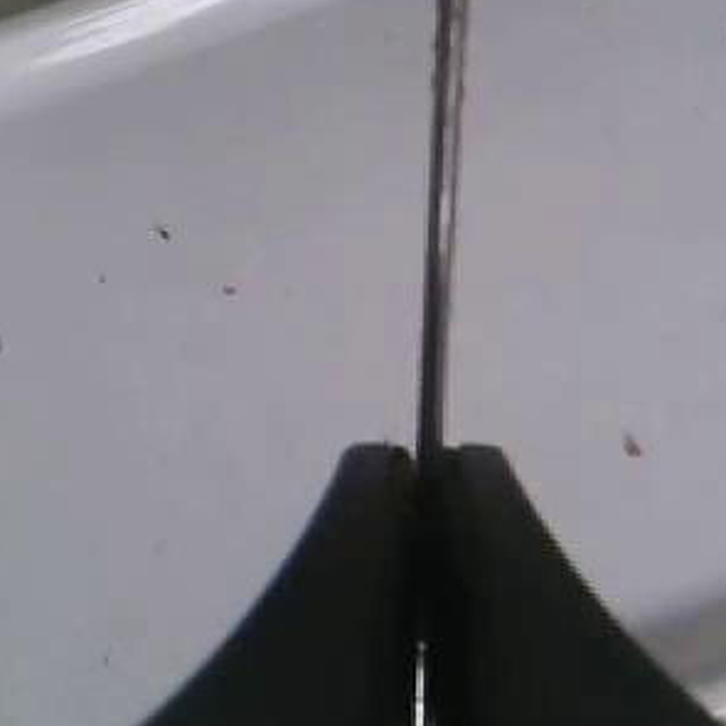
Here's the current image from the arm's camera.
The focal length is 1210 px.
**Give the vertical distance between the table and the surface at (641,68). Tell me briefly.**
Its height is 0.0 inches.

